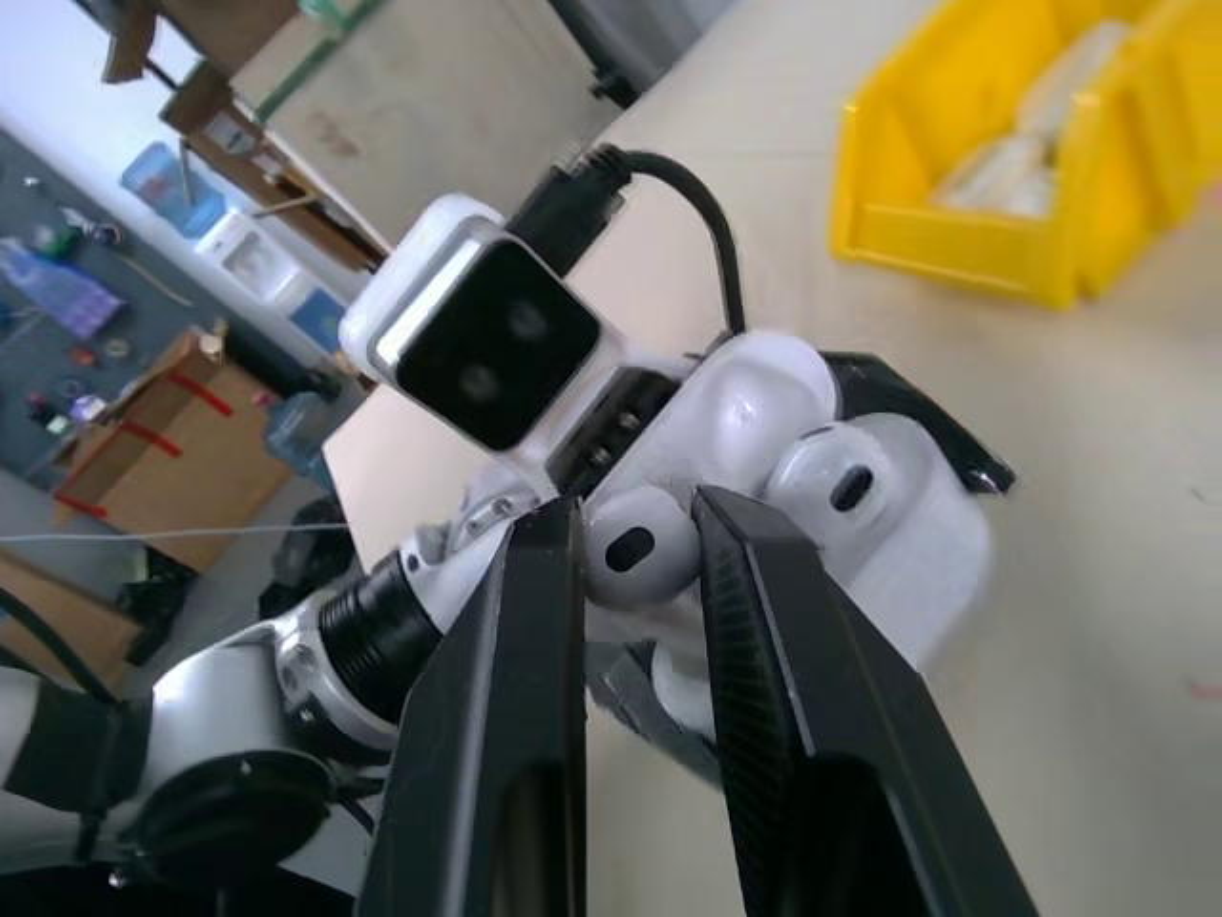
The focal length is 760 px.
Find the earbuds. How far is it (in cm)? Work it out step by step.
Position in the image: (642, 543)
Edges: (638, 488), (645, 604)
Span in pixels = sqrt((645 - 638)^2 + (604 - 488)^2) = 116 px
Physical span ≈ 1.6 cm
Depth = focal length * physical span / span in pixels = 760 * 1.6 / 116 = 10.5 cm
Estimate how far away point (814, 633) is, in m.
0.068
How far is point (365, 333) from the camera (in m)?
0.172
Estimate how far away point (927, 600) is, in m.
0.127
